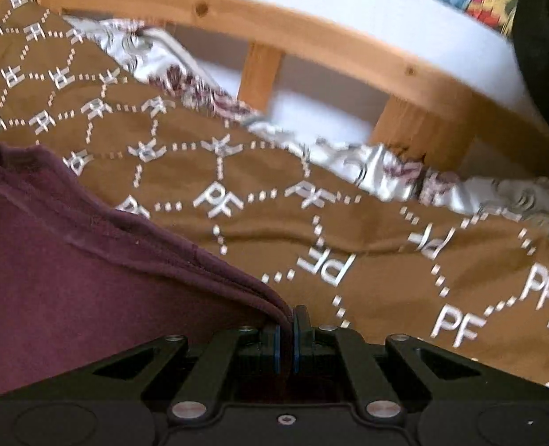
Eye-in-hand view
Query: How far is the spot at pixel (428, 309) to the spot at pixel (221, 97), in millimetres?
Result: It's about 347 millimetres.
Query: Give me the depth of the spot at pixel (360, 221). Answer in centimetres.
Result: The depth is 23.4 centimetres.
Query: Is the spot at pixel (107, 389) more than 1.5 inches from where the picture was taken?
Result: yes
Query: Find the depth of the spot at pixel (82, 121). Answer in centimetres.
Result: Around 30.5 centimetres.
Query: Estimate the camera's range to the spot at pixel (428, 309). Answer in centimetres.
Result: 19.6 centimetres or so.
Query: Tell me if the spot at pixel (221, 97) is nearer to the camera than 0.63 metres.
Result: yes
